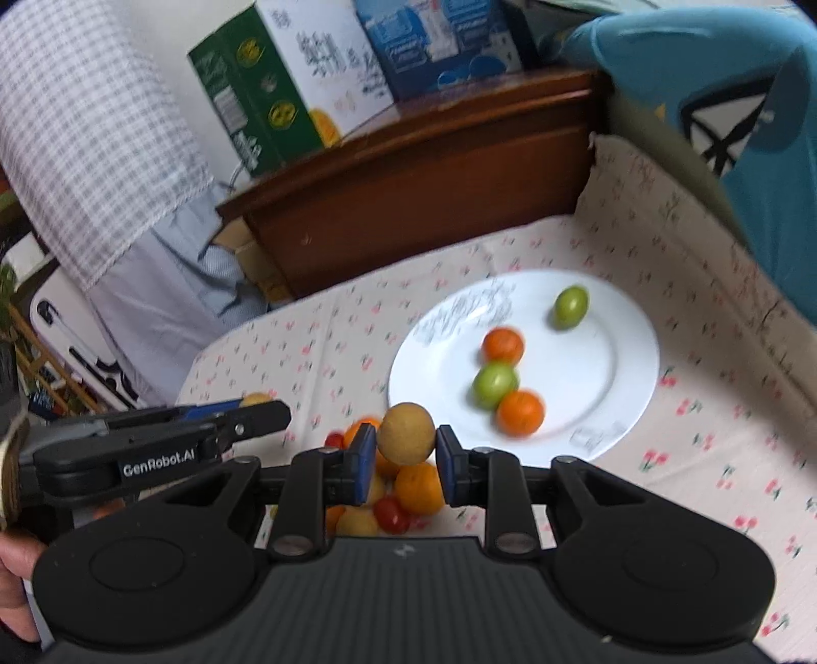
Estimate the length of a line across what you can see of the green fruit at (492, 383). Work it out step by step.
True span ~ 3.5 cm
Endpoints: (474, 400), (512, 366)
Span in the image = sqrt((512 - 474)**2 + (400 - 366)**2) = 51 px
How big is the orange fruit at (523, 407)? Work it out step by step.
True span ~ 3.0 cm
Endpoints: (509, 436), (531, 392)
Span in the image = sqrt((531 - 509)**2 + (436 - 392)**2) = 49 px
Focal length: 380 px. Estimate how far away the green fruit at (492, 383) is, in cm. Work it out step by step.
Distance = focal length * true span / span in the image = 380 * 3.5 / 51 = 26.1 cm
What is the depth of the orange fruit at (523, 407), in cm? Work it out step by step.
Distance = focal length * true span / span in the image = 380 * 3.0 / 49 = 23.3 cm
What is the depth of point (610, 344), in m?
0.253
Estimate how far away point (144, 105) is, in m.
0.488
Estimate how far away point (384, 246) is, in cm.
46.7
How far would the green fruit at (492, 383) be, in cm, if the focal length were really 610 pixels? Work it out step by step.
Distance = focal length * true span / span in the image = 610 * 3.5 / 51 = 41.9 cm
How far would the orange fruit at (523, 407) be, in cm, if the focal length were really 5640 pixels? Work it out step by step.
Distance = focal length * true span / span in the image = 5640 * 3.0 / 49 = 345.3 cm
